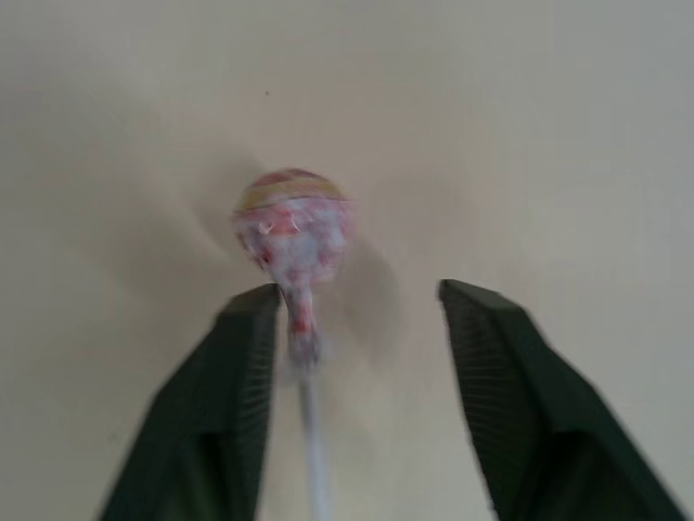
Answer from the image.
* **point 310,307 distance from viewpoint:** 102 mm
* **point 164,195 distance from viewpoint:** 114 mm
* **point 189,213 distance from viewpoint:** 114 mm
